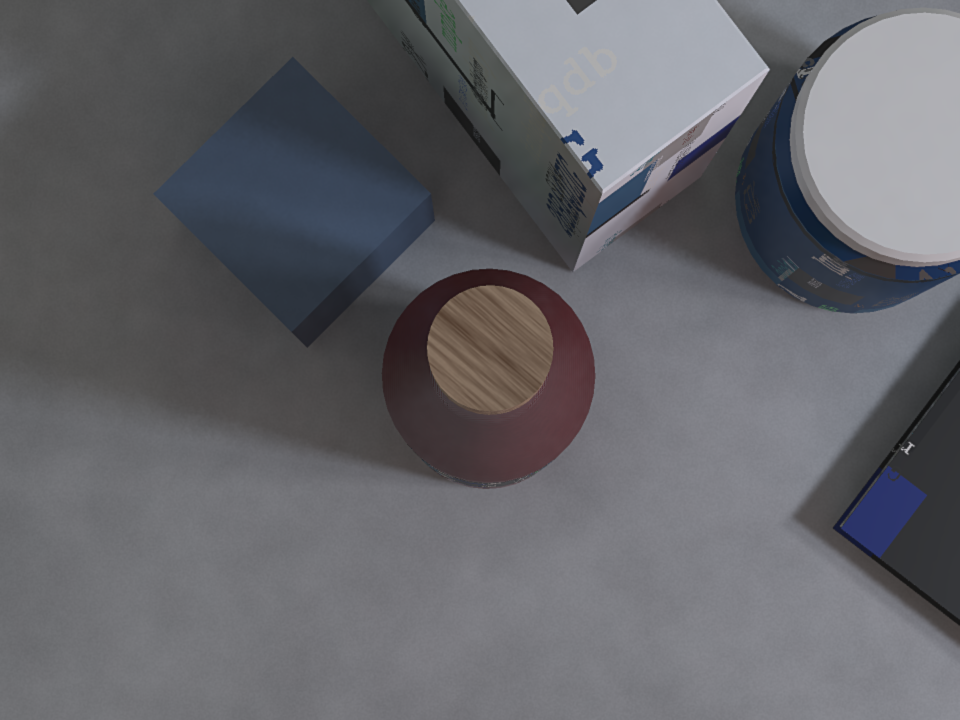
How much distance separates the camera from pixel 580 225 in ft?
2.115

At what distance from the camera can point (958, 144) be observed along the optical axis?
0.619 metres

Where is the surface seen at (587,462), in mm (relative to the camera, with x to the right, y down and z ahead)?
(37, 35, 739)

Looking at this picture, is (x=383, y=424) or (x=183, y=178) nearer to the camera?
(x=183, y=178)

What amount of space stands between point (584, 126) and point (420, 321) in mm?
70

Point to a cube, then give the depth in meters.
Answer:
[299,201], 0.683 meters

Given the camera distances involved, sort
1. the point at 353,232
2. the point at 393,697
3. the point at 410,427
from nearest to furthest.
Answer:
the point at 410,427, the point at 353,232, the point at 393,697

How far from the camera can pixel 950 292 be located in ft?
2.441

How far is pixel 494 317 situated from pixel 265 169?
19.4 cm

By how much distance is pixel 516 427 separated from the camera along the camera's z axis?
0.568 metres

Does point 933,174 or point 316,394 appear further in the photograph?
point 316,394

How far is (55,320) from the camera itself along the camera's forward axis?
743 mm

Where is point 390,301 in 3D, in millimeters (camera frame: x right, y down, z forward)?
(-31, -20, 744)

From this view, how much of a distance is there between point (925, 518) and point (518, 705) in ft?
0.496

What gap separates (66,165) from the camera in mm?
747

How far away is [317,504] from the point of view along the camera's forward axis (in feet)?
2.423

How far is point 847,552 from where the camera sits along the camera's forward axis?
29.02 inches

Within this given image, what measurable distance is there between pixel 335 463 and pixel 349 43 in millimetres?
146
